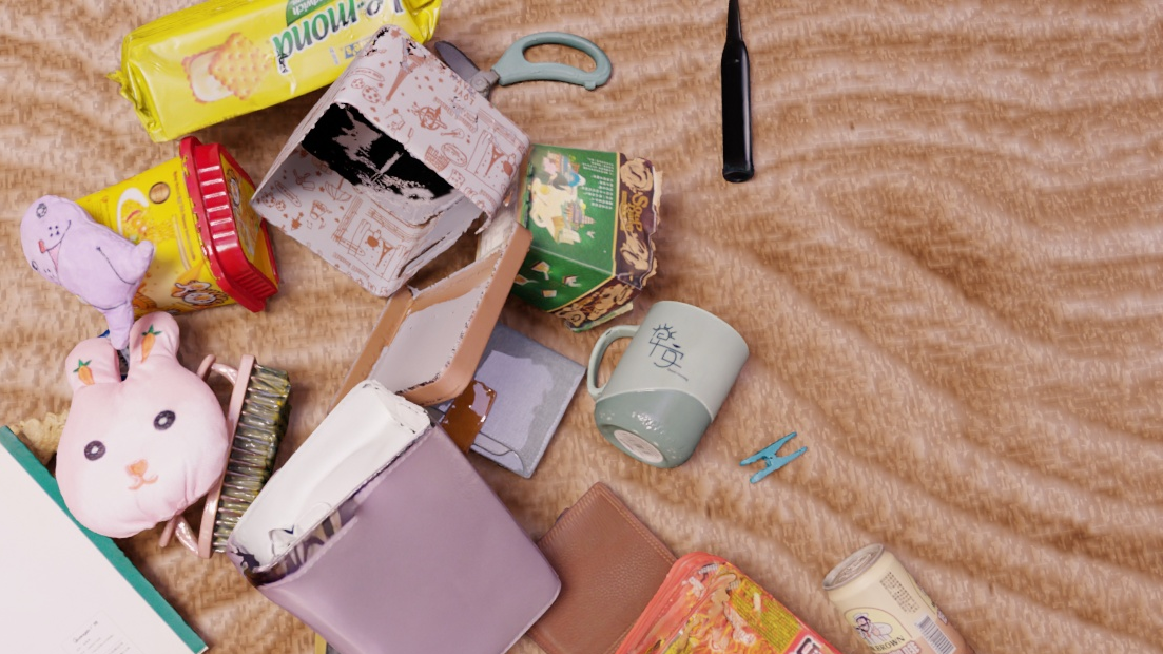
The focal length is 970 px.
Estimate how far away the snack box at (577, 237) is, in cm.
72.2
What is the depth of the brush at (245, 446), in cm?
69.8
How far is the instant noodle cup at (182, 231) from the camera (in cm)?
70.9
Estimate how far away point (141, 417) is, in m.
0.64
